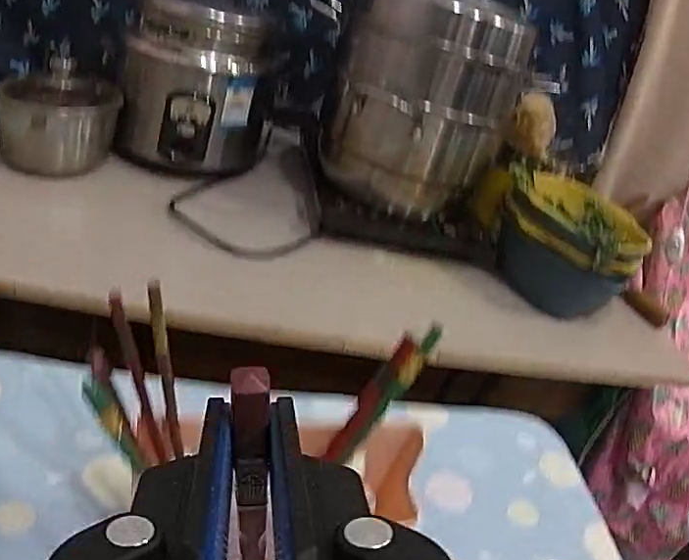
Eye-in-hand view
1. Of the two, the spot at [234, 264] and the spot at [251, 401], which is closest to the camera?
The spot at [251, 401] is in front.
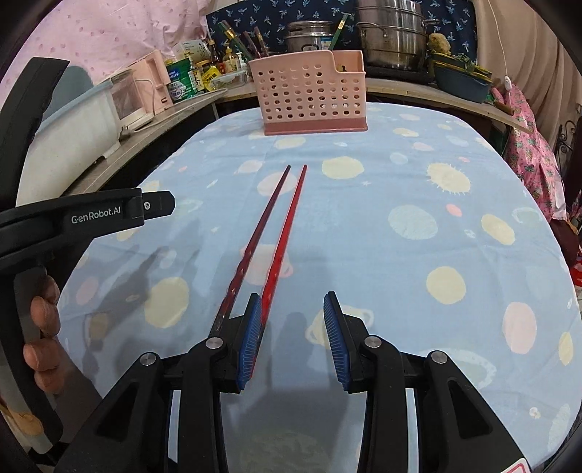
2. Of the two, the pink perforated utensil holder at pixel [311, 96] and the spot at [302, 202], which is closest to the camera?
The spot at [302, 202] is in front.
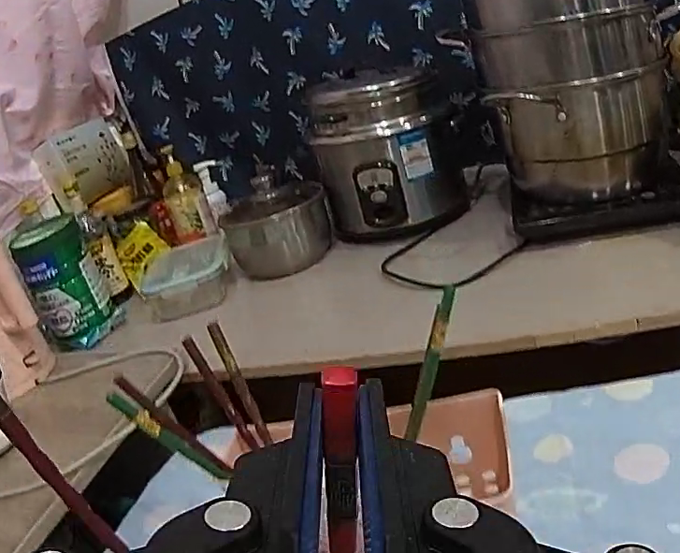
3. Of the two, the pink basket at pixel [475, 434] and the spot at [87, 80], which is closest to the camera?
The pink basket at pixel [475, 434] is in front.
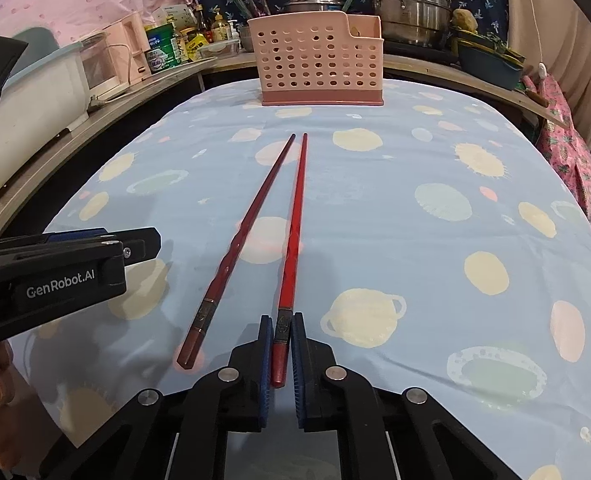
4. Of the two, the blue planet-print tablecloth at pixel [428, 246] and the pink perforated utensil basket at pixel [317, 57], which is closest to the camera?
The blue planet-print tablecloth is in front.
